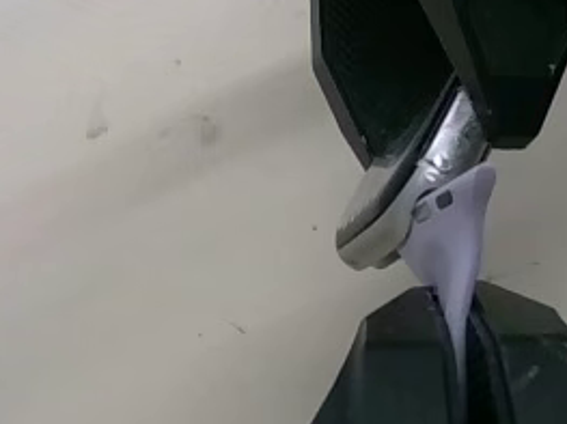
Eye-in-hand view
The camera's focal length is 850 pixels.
how far behind the spot at x=427, y=112, depth-wise, is the spot at x=164, y=345, in inches?
=> 5.2 in
Find the distance between the spot at x=499, y=420 and the pale lavender strap at x=453, y=252. I need it in inches.
=> 0.9 in
i need the depth for the pale lavender strap at x=453, y=252
I need it in inches.
=> 3.4 in
Camera-to-spot at x=479, y=3 range, in inches?
=> 3.8 in
